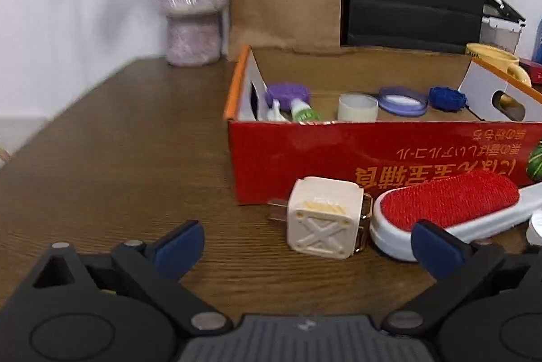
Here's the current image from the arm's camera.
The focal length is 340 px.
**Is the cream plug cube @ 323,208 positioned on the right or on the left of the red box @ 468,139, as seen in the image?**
Left.

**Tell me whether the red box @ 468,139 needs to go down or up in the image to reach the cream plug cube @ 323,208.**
Down.

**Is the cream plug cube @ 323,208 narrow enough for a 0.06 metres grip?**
Yes.

